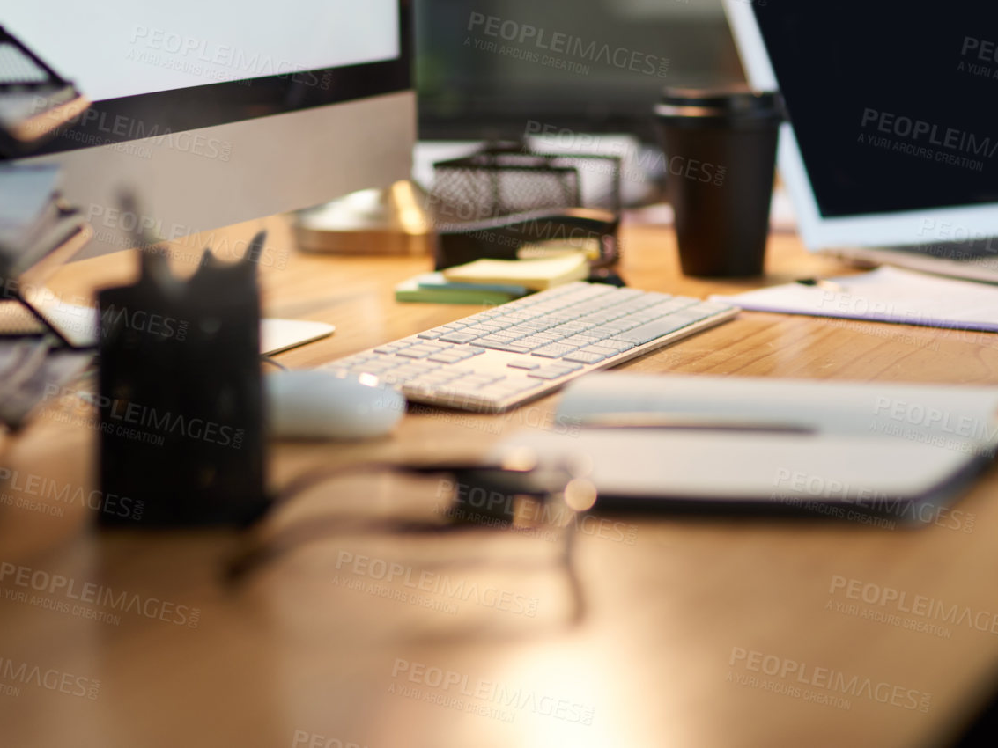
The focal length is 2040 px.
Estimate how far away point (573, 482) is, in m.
0.752
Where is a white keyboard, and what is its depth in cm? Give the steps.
Location: (531, 346)
Edge pixels: (321, 367), (735, 310)
Apparent span = √((735 - 321)² + (367 - 310)²) = 418 px
Physical span ≈ 19.8 cm
Depth = focal length × physical span / apparent span = 2040 × 19.8 / 418 = 96.6 cm
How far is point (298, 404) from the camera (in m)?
0.836
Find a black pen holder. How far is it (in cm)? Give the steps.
Location: (181, 399)
Edge pixels: (177, 524), (205, 256)
Apparent span = √((205 - 177)² + (524 - 256)²) = 269 px
Physical span ≈ 9.8 cm
Depth = focal length × physical span / apparent span = 2040 × 9.8 / 269 = 74.3 cm
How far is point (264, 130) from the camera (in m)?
1.068
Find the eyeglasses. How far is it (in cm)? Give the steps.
Location: (464, 508)
Edge pixels: (226, 562), (595, 495)
Apparent span = √((595 - 226)² + (562 - 495)²) = 375 px
Physical span ≈ 13.8 cm
Depth = focal length × physical span / apparent span = 2040 × 13.8 / 375 = 75.1 cm
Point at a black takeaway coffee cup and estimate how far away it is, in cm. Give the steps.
Location: (720, 175)
Edge pixels: (716, 89), (725, 276)
Apparent span = √((725 - 716)² + (276 - 89)²) = 187 px
Physical span ≈ 10.9 cm
Depth = focal length × physical span / apparent span = 2040 × 10.9 / 187 = 118.9 cm
